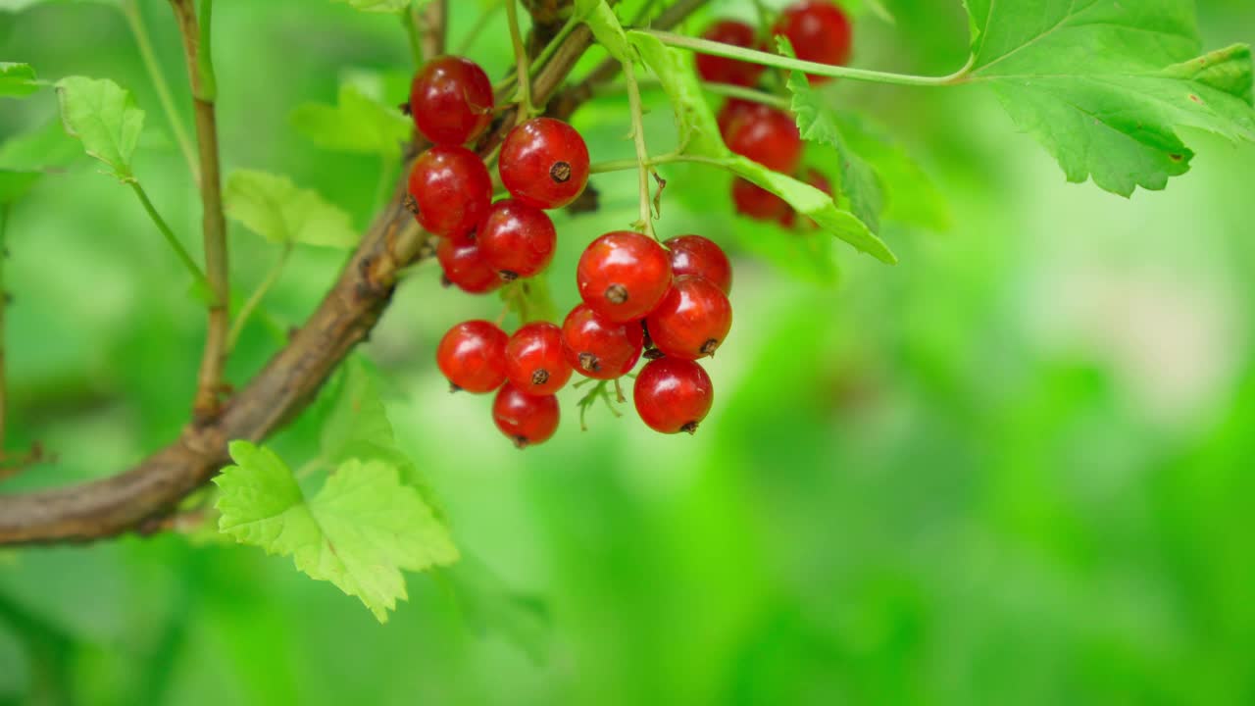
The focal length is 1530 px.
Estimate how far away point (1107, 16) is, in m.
0.162
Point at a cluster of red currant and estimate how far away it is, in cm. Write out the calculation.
Location: (523, 245)
Edge pixels: (413, 83), (691, 429)
Apparent size = sqrt((691 - 413)**2 + (429 - 83)**2) = 444 px
Physical size ~ 4.6 cm
Depth = focal length * physical size / apparent size = 1530 * 4.6 / 444 = 15.9 cm
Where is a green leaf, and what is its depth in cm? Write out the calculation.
Location: (334, 524)
Edge pixels: (214, 481), (452, 562)
Apparent size = sqrt((452 - 214)**2 + (562 - 481)**2) = 251 px
Physical size ~ 2.6 cm
Depth = focal length * physical size / apparent size = 1530 * 2.6 / 251 = 15.8 cm
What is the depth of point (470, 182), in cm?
15.7
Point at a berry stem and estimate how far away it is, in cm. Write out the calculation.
Location: (803, 64)
Edge pixels: (637, 29), (967, 79)
Apparent size = sqrt((967 - 637)**2 + (79 - 29)**2) = 334 px
Physical size ~ 3.2 cm
Depth = focal length * physical size / apparent size = 1530 * 3.2 / 334 = 14.7 cm
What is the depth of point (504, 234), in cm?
15.6
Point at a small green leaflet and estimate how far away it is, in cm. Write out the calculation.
Location: (723, 157)
Edge pixels: (627, 36), (891, 263)
Apparent size = sqrt((891 - 627)**2 + (263 - 36)**2) = 348 px
Physical size ~ 3.2 cm
Depth = focal length * physical size / apparent size = 1530 * 3.2 / 348 = 14.1 cm
